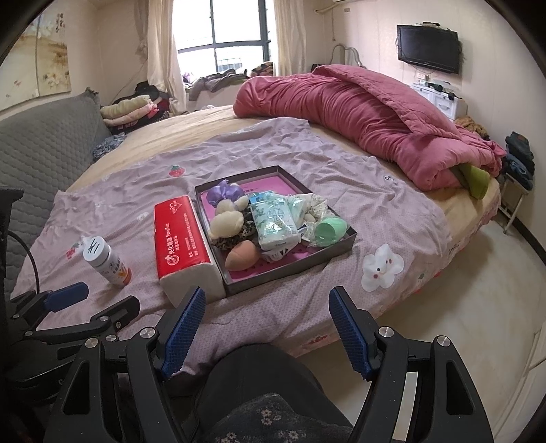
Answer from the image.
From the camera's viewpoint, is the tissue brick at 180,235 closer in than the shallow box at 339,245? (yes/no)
yes
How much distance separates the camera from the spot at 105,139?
1.267m
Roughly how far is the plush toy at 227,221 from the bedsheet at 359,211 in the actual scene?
0.269m
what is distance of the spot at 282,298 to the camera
0.290m
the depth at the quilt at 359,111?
0.669m
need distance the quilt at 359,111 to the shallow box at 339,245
0.603m
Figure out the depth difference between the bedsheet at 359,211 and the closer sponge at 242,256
0.113m
